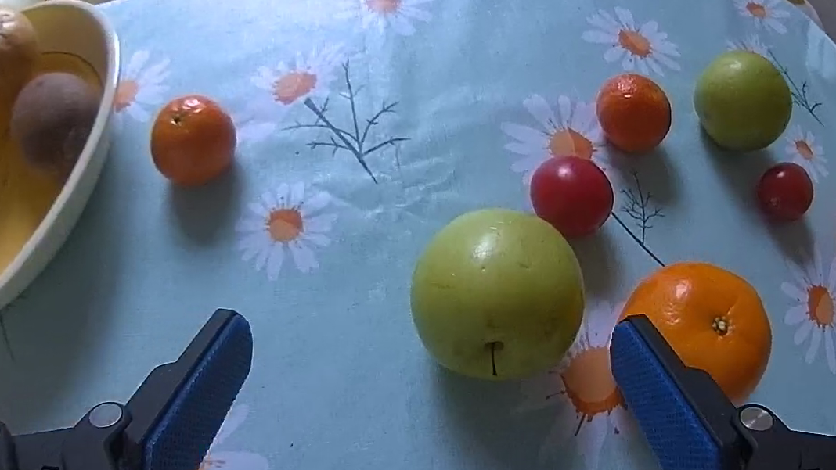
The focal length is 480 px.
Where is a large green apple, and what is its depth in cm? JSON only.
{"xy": [495, 283], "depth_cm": 12.9}
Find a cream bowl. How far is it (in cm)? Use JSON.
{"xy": [65, 25], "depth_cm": 20.5}
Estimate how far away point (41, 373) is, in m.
0.14
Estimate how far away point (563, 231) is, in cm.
18.0
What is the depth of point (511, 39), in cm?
25.0
